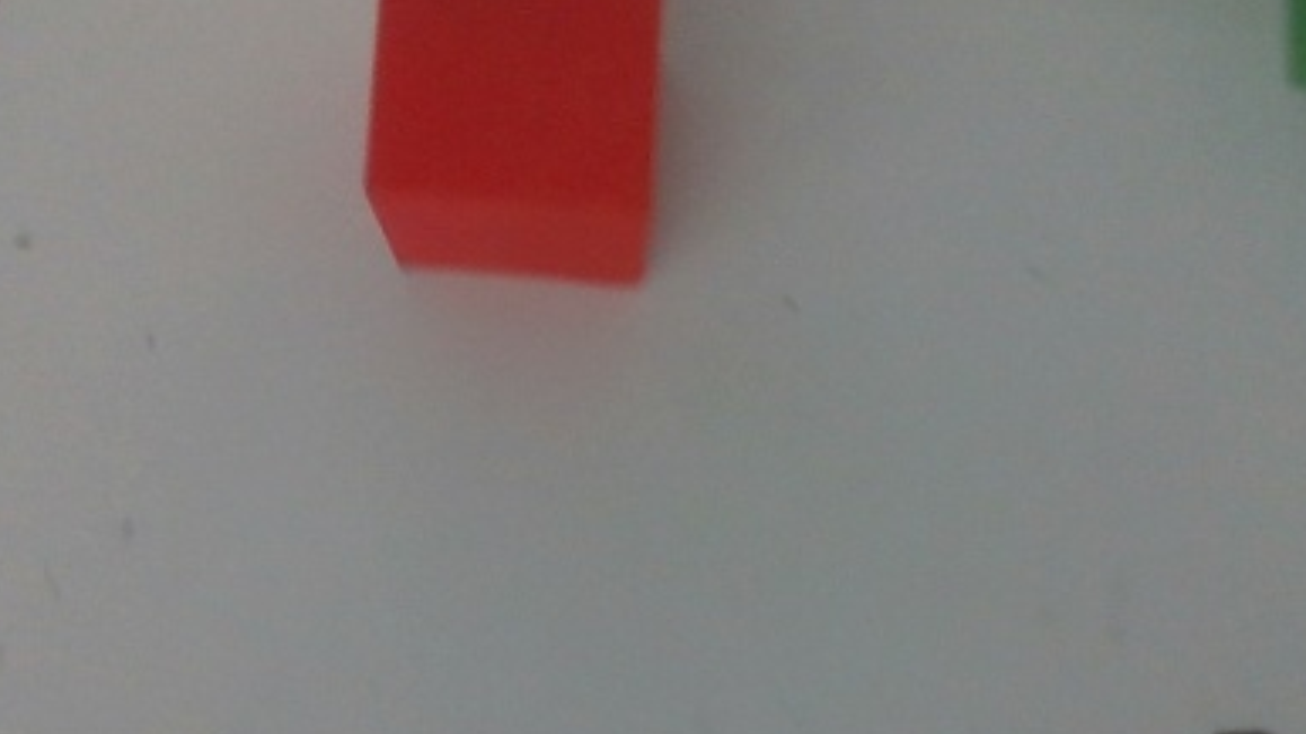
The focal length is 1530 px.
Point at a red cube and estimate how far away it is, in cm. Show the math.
Pixel: (522, 93)
Edges: (374, 88), (657, 112)
Span in pixels = sqrt((657 - 374)^2 + (112 - 88)^2) = 284 px
True span ≈ 5.0 cm
Distance = focal length * true span / span in pixels = 1530 * 5.0 / 284 = 26.9 cm
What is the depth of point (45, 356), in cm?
31.4
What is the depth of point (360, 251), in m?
0.320
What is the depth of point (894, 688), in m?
0.314
